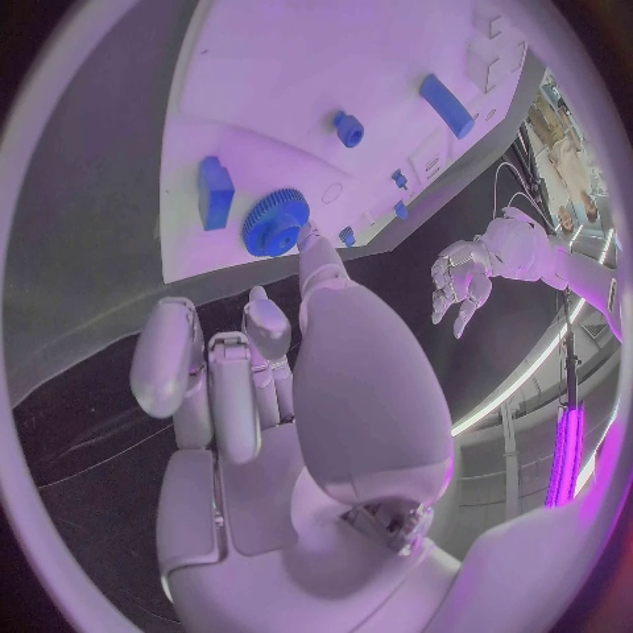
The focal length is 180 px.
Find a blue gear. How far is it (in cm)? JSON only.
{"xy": [273, 224], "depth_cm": 13.2}
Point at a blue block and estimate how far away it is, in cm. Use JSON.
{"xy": [216, 190], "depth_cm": 6.5}
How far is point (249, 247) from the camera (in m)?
0.141
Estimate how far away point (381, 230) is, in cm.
38.0
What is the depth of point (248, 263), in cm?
19.3
